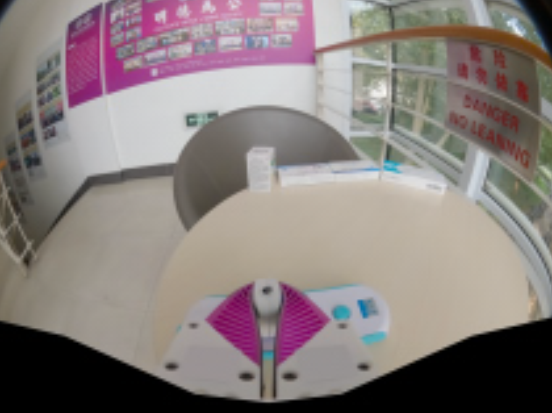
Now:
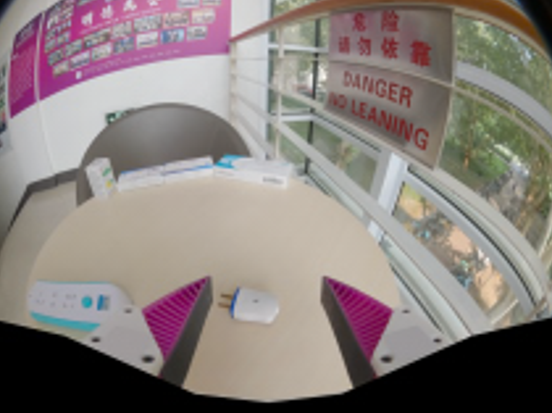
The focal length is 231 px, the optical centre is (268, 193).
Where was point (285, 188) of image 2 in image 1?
[442, 195]
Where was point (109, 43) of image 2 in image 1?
[188, 43]
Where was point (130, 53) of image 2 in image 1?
[212, 56]
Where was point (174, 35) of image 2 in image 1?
[259, 41]
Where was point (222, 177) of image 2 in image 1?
[391, 181]
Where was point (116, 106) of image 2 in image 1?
[199, 107]
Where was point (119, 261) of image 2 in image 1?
[333, 259]
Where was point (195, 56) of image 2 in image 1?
[282, 64]
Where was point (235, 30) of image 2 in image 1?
[320, 41]
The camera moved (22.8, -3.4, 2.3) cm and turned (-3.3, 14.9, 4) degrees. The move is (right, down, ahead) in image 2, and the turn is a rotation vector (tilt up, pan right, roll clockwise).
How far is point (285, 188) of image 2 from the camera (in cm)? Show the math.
Match in image 1: (442, 195)
Lens distortion: too large to triangulate
Depth ≈ 44.8 cm
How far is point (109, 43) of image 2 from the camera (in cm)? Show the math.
Match in image 1: (188, 43)
Lens distortion: too large to triangulate
Depth ≈ 135.8 cm
